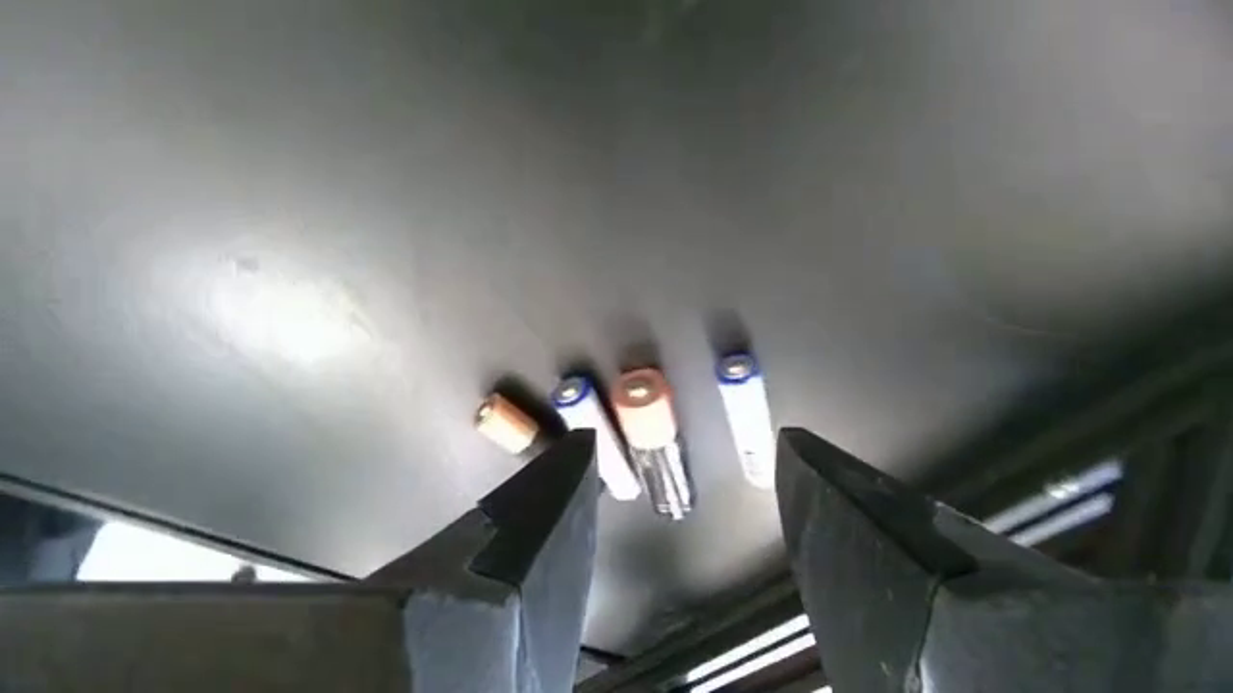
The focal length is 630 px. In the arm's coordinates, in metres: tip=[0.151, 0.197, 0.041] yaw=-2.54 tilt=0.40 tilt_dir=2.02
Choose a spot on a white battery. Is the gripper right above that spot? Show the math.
White battery: at (575, 401)
Spot straight below the gripper: (678, 300)
Gap right in the image ≈ -0.024 m
Gap up in the image ≈ -0.025 m
Image right, in the arm's axes = (cos(yaw), sin(yaw)) = (cos(-2.54), sin(-2.54)) = (-0.824, -0.566)
Image up, in the arm's axes = (-sin(yaw), cos(yaw)) = (0.566, -0.824)
Move = gap right × image right + gap up × image up = -0.024 × (-0.824, -0.566) + (-0.025) × (0.566, -0.824) = (0.006, 0.034) m
Target = tip + move = (0.151, 0.197) + (0.006, 0.034) = (0.157, 0.231) m
Distance to move = √(0.006² + 0.034²) = 0.035 m
Lined up (within 0.02 m)? 0.035 ≥ 0.02, so no
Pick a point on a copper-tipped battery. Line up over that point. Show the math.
Copper-tipped battery: at (640, 393)
Spot straight below the gripper: (678, 300)
Gap right in the image ≈ -0.008 m
Gap up in the image ≈ -0.024 m
Image right, in the arm's axes = (cos(yaw), sin(yaw)) = (cos(-2.54), sin(-2.54)) = (-0.824, -0.566)
Image up, in the arm's axes = (-sin(yaw), cos(yaw)) = (0.566, -0.824)
Move = gap right × image right + gap up × image up = -0.008 × (-0.824, -0.566) + (-0.024) × (0.566, -0.824) = (-0.007, 0.024) m
Target = tip + move = (0.151, 0.197) + (-0.007, 0.024) = (0.144, 0.221) m
Distance to move = √((-0.007)² + 0.024²) = 0.025 m
Lined up before the move (within 0.02 m)? 0.025 ≥ 0.02, so no
